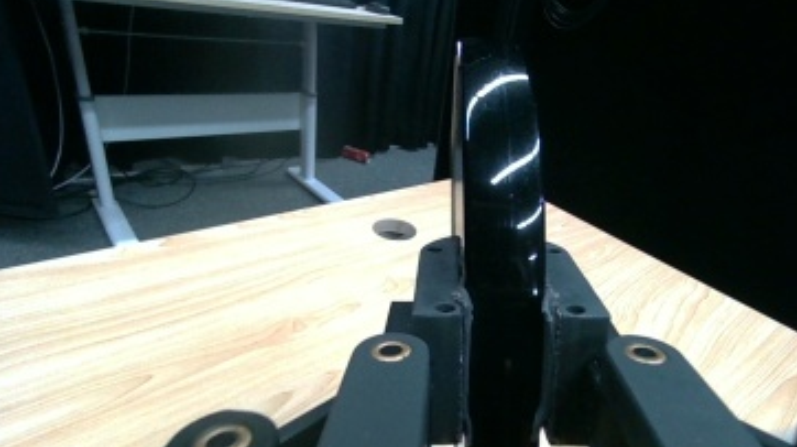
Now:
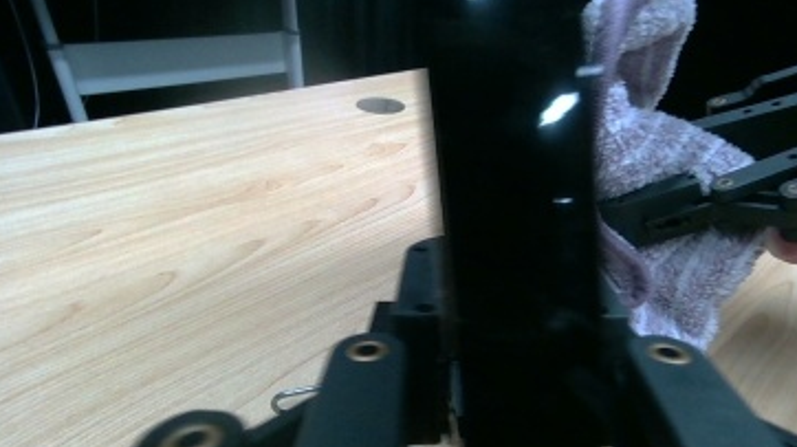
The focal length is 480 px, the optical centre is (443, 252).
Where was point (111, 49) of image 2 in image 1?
[138, 102]
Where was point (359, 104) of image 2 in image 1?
[376, 227]
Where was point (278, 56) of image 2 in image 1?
[295, 115]
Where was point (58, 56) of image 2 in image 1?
[88, 107]
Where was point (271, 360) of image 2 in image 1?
out of view
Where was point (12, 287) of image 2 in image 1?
[80, 440]
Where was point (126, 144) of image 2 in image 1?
[171, 271]
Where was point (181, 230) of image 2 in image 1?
[220, 377]
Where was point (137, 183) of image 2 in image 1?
[181, 320]
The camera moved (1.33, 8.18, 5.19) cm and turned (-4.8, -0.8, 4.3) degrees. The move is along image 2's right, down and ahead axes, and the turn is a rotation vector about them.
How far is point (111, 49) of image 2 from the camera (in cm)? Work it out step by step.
In image 1: (138, 102)
Lens distortion: small
With the camera's turn undone = (138, 102) rotated by (4.8, 0.8, -4.3) degrees = (127, 82)
Parallax in y = 82 − 49 = 33 px
Pixels from centre = 82 − 252 = -170 px
Depth = (focal length × move down − pixels from centre × move ahead) / parallax = (480 × 8.18 − (-170) × 5.19) / 33 = (3926.4 − (-882.3)) / 33 = 4808.7 / 33 = 145.7 cm
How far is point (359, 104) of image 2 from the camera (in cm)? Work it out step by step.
In image 1: (376, 227)
Lens distortion: small
With the camera's turn undone = (376, 227) rotated by (4.8, 0.8, -4.3) degrees = (379, 191)
Parallax in y = 191 − 104 = 87 px
Pixels from centre = 191 − 252 = -61 px
Depth = (focal length × move down − pixels from centre × move ahead) / parallax = (480 × 8.18 − (-61) × 5.19) / 87 = (3926.4 − (-316.59)) / 87 = 4242.99 / 87 = 48.8 cm
